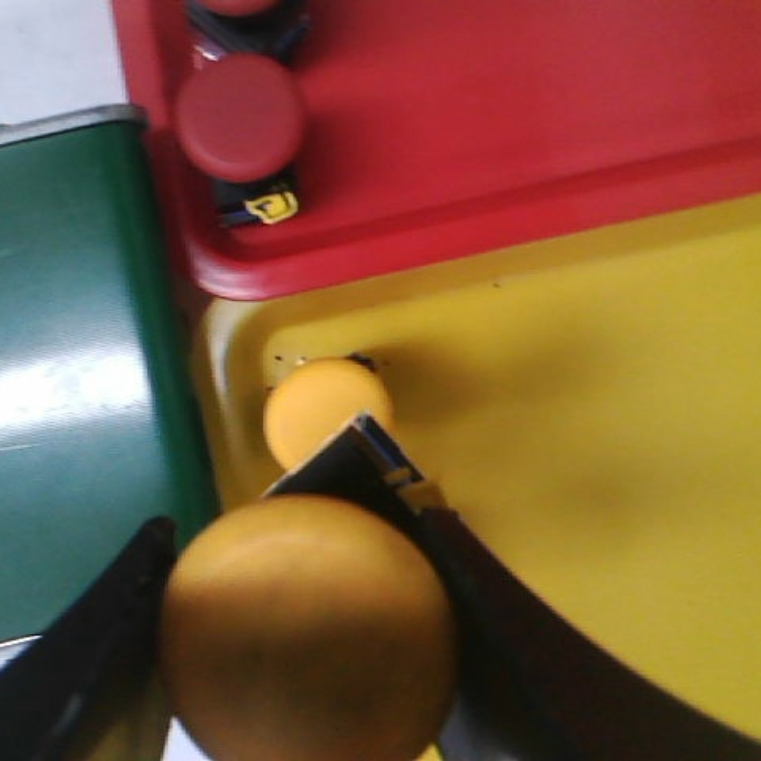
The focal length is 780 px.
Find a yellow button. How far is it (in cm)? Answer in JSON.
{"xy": [309, 623], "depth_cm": 8.8}
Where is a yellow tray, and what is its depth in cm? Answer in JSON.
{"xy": [615, 478], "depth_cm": 30.5}
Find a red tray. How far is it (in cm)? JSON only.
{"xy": [504, 111], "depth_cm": 30.1}
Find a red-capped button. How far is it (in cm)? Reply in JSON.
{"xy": [243, 119], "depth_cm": 22.9}
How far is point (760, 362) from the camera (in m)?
0.303
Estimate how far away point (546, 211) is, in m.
0.272
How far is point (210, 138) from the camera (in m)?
0.229
